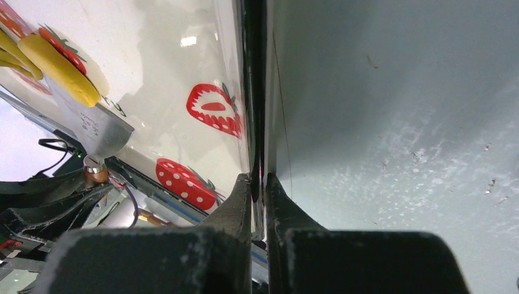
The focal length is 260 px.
**Check: the yellow dough at pixel (38, 50) lies to the left of the end effector?**
Yes

**Report the distance the yellow dough at pixel (38, 50) lies ahead of the fingertips along the gripper's heading. Use mm. Reply in plain English.**
In the gripper's forward direction, the gap from the tips to the yellow dough at pixel (38, 50) measures 60 millimetres.

